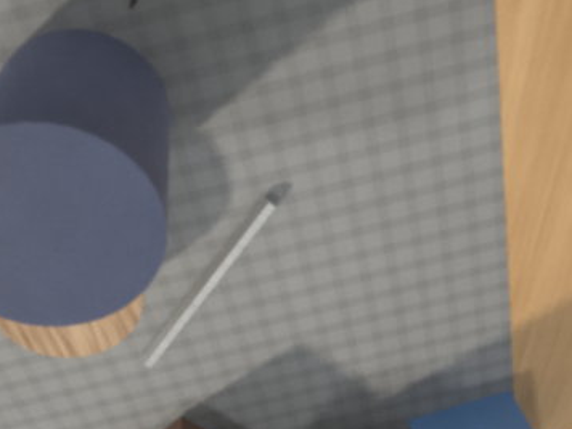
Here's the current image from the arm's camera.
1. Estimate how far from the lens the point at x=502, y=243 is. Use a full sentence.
The point at x=502, y=243 has a depth from the camera of 22 cm.
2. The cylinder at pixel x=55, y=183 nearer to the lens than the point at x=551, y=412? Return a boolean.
True
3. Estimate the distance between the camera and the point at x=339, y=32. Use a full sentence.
Relative to the camera, the point at x=339, y=32 sits at a depth of 17 cm.
